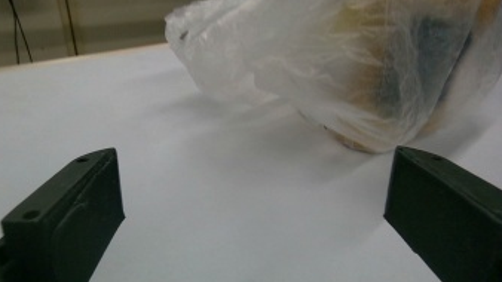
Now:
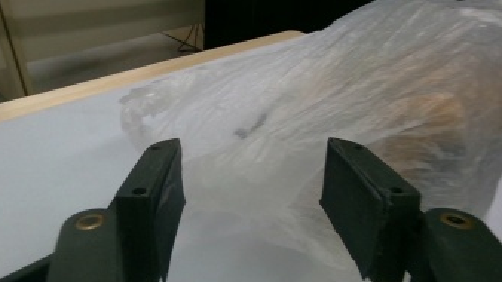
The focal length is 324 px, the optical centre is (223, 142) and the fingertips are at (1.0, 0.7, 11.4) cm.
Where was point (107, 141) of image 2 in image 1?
[157, 72]
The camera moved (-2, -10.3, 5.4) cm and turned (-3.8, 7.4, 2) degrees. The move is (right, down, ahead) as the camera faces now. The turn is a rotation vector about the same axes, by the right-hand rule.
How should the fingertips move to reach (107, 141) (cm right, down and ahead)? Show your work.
Match in image 1: (157, 72)
Lens distortion: small
With the camera's turn undone = (157, 72) rotated by (3.8, -7.4, -2) degrees = (107, 49)
Disparity in y = 49 - 141 = -92 px
Pixels from centre = 49 - 142 = -93 px
Depth = (focal length × move down - pixels from centre × move ahead) / disparity = (324 × (-10.3) - (-93) × 5.4) / (-92) = (-3337.2 - (-502.2)) / (-92) = -2835 / (-92) = 30.8 cm
Right of the camera = (x - centre x) × depth / focal length = (107 - 223) × 30.8 / 324 = -11.0 cm
Down from the camera = (y - centre y) × depth / focal length = (141 - 142) × 30.8 / 324 = -0.1 cm
From the fingertips = (right, down, depth) - fingertips = (-11.0, -0.1, 30.8) - (1.0, 0.7, 11.4) = (-12.0, -0.8, 19.4) cm
Is that point where the fingertips would close? no
